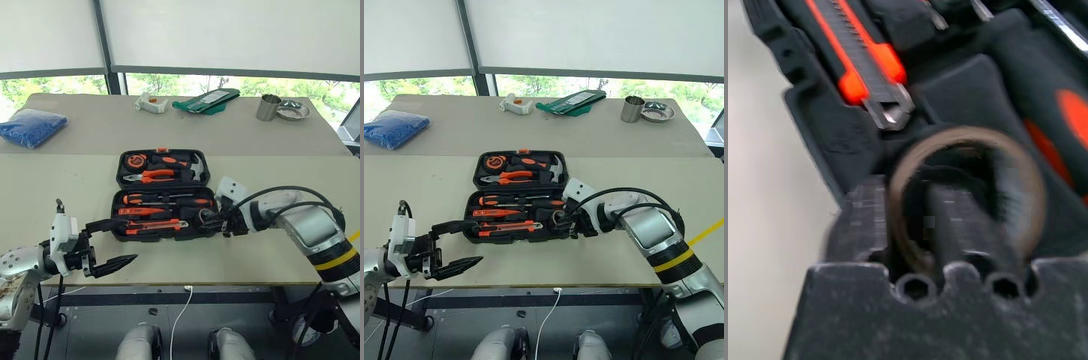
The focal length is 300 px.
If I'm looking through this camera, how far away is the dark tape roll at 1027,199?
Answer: 10.2 cm
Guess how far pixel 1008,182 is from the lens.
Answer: 10.6 cm
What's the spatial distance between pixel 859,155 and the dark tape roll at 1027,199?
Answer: 6.1 cm
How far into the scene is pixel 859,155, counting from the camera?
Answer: 11.2 cm
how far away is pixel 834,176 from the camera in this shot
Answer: 10.8 cm
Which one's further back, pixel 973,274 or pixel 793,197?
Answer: pixel 793,197
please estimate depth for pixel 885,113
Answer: 12.1 cm
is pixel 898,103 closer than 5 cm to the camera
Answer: no
